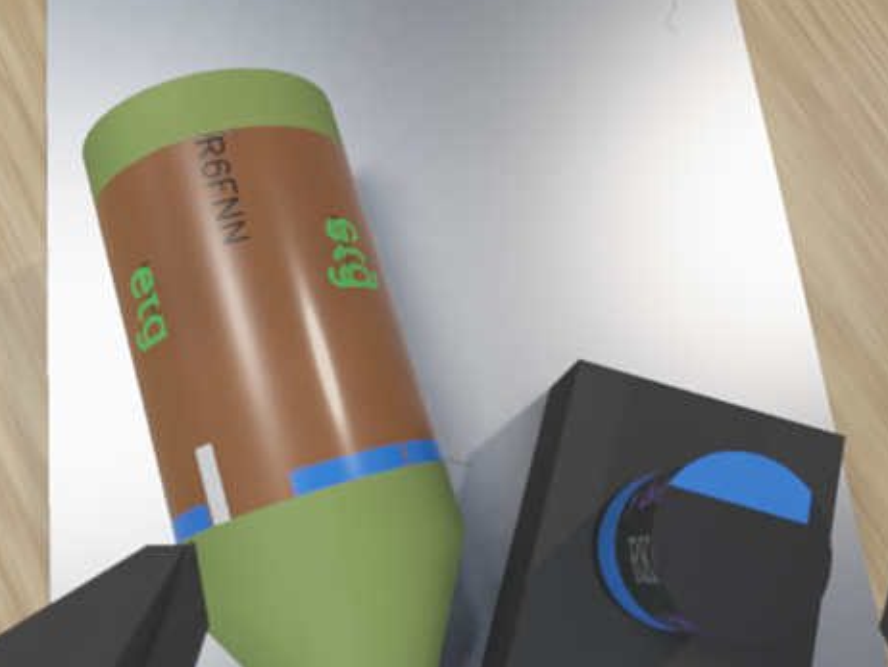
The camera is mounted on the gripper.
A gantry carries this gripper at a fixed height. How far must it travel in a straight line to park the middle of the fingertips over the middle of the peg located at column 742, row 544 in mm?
approx. 47 mm
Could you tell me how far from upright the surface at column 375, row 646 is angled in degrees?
approx. 58 deg
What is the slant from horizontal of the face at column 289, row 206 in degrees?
approx. 25 deg
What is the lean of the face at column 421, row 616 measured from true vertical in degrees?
approx. 40 deg
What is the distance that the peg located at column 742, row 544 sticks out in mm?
approx. 46 mm
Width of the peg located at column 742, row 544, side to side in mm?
approx. 34 mm
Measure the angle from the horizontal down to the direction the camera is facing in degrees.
approx. 75 deg
